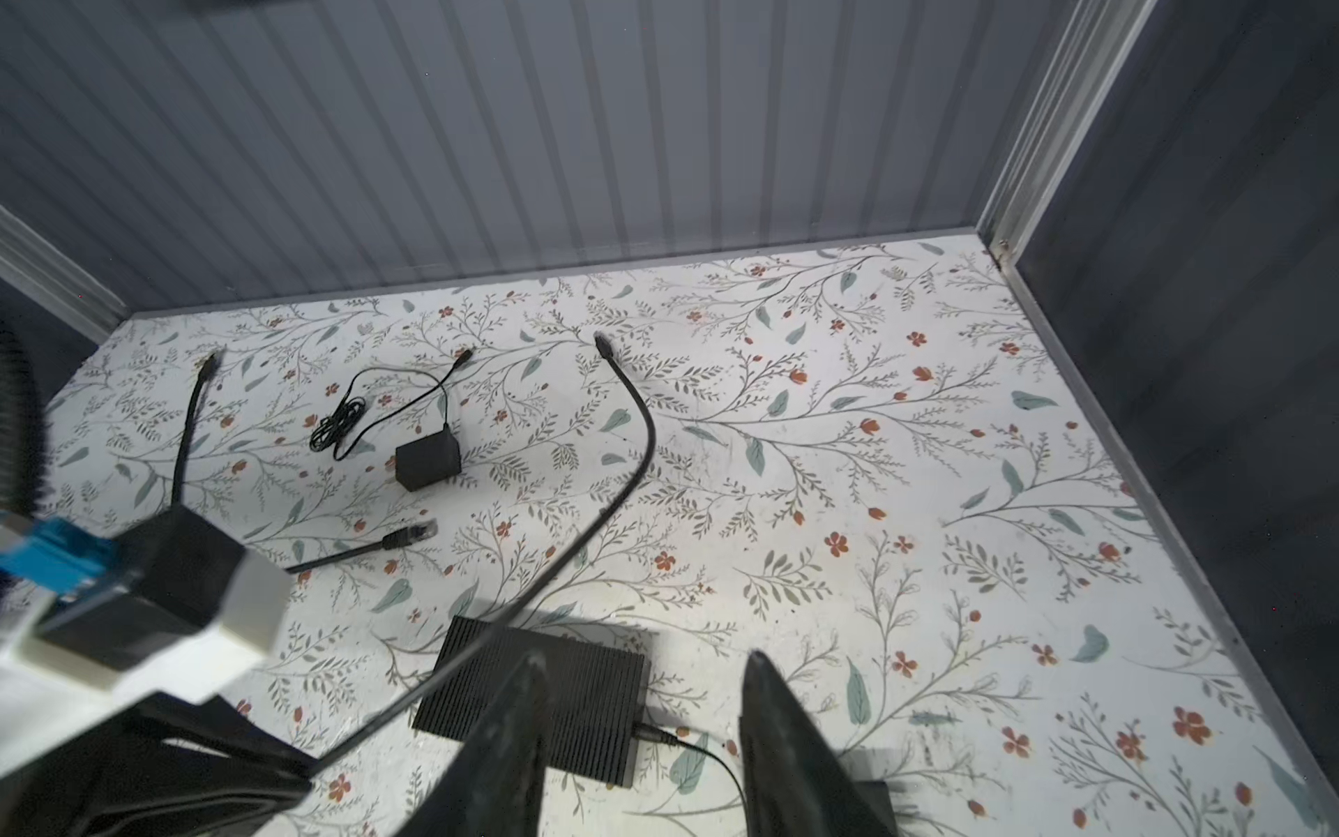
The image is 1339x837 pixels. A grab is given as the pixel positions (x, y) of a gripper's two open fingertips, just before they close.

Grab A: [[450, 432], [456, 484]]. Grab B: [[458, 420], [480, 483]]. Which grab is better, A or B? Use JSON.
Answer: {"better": "A", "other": "slips"}

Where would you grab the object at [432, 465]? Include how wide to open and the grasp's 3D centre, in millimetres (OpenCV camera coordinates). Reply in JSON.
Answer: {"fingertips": [[388, 490], [478, 440]], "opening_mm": 87, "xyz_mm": [-195, 49, 434]}

